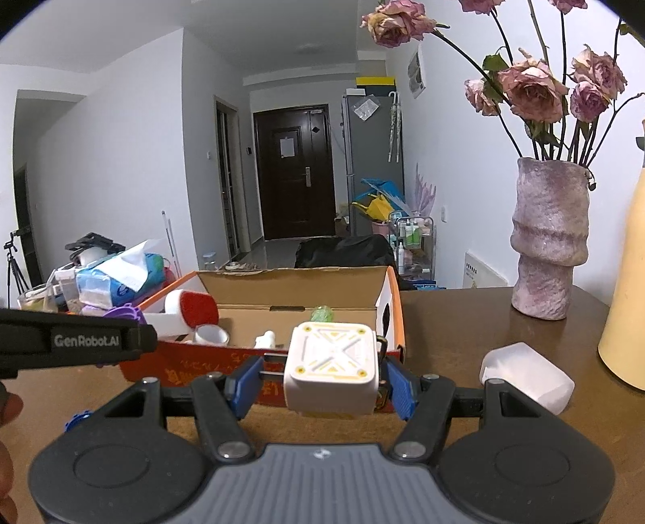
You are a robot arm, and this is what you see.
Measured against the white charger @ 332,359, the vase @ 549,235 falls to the right in the image.
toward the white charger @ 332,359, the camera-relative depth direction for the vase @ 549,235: closer
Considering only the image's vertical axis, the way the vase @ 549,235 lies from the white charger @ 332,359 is up.
